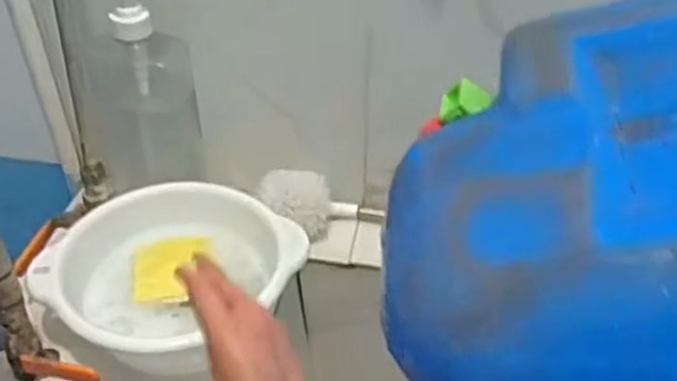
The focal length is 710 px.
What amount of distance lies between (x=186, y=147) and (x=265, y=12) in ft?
0.503

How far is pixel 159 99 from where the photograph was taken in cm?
69.8

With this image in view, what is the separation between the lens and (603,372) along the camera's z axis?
191mm

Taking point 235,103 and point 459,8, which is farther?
point 235,103

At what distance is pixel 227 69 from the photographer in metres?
0.734

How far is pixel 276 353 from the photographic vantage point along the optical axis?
0.430m

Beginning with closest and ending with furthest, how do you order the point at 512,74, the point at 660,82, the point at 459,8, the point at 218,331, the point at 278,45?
the point at 660,82, the point at 512,74, the point at 218,331, the point at 459,8, the point at 278,45

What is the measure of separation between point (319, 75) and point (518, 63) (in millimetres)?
467

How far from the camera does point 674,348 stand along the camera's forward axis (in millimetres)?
183

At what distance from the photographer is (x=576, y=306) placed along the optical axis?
194mm

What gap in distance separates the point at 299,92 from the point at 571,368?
1.861 ft

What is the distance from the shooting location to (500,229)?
215mm

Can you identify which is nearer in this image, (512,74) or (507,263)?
(507,263)

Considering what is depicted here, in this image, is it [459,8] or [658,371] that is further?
[459,8]

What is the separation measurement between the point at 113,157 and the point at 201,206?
0.382ft

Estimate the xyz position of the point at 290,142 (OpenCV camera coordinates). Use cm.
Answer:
(-5.0, -4.9, 75.3)

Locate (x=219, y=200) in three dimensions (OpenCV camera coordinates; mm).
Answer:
(-114, 10, 690)

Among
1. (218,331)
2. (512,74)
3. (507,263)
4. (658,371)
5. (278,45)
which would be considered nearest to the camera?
(658,371)

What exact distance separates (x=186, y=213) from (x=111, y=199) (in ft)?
0.237

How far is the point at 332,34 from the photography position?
695 millimetres

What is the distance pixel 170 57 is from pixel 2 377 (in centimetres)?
33.8

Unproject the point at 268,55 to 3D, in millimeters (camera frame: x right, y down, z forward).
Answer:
(-69, -134, 721)

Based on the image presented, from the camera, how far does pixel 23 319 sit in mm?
590
